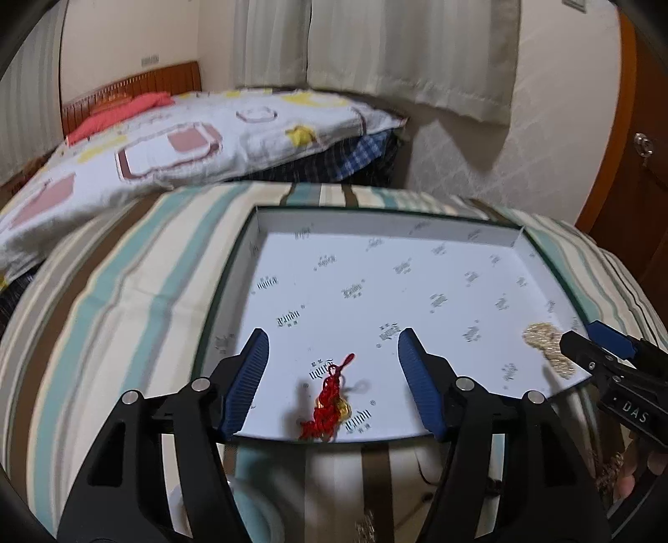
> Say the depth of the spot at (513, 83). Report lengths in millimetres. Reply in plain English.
The spot at (513, 83) has a depth from the camera of 481mm.
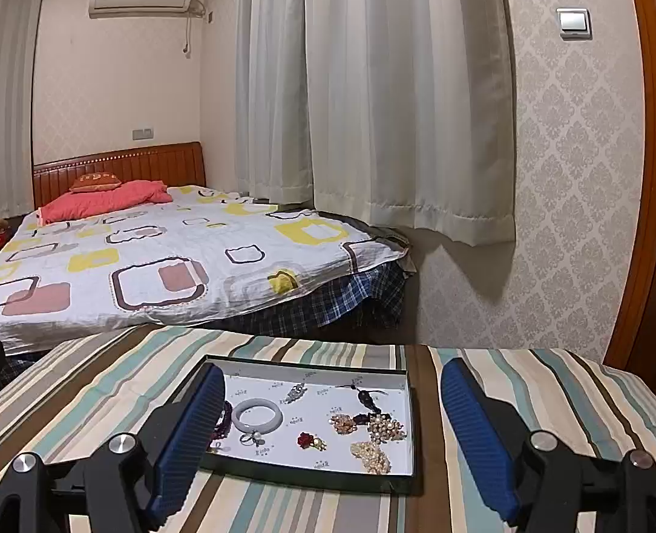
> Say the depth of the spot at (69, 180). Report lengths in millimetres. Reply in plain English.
The spot at (69, 180) has a depth from the camera of 2189mm.
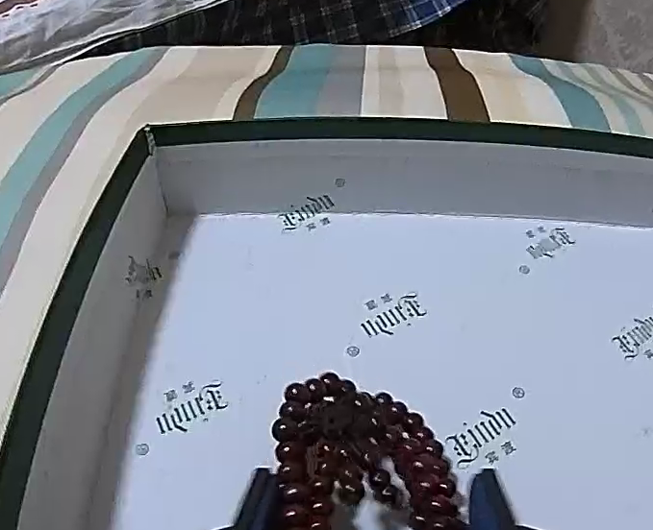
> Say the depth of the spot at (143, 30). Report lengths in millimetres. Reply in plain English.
The spot at (143, 30) has a depth from the camera of 450mm.
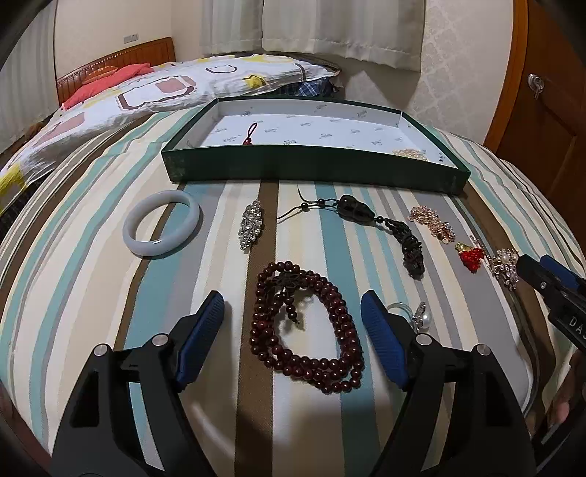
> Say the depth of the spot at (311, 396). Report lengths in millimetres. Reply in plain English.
The spot at (311, 396) has a depth from the camera of 89mm.
